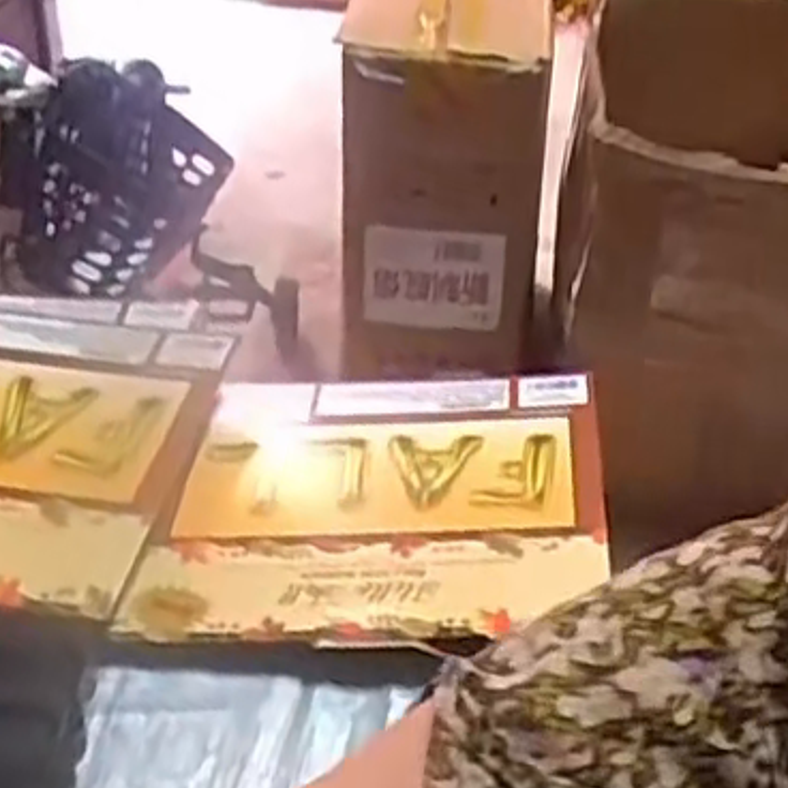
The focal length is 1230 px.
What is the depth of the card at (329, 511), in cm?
53.0
